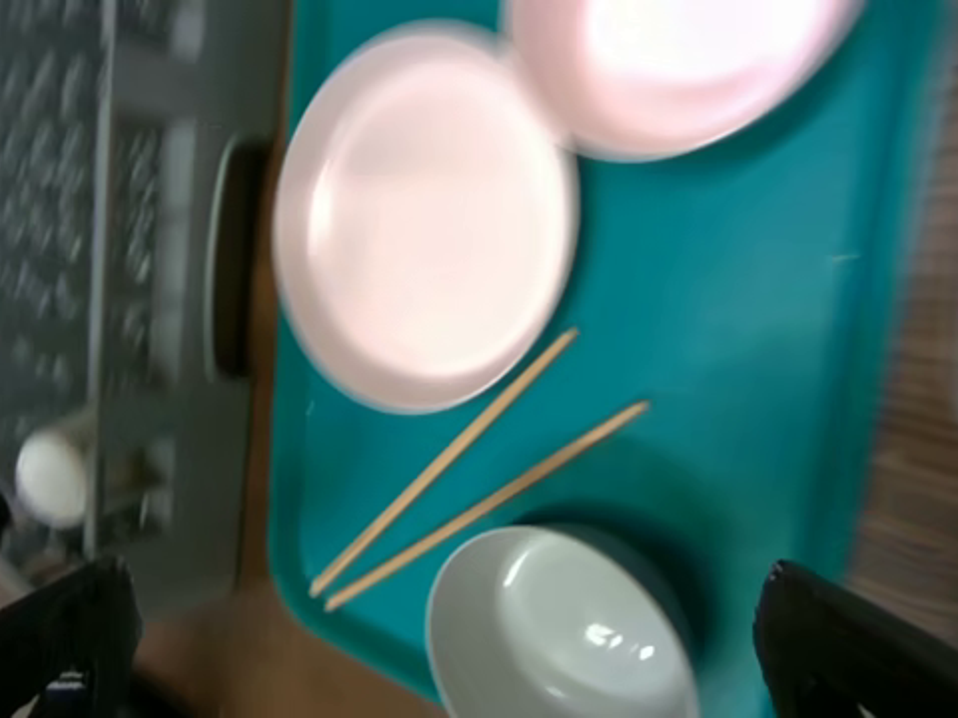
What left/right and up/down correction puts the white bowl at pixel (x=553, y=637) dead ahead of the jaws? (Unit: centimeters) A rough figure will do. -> Right: 5 centimeters and down: 18 centimeters
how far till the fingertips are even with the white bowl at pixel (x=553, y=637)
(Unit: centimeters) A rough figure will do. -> 15 centimeters
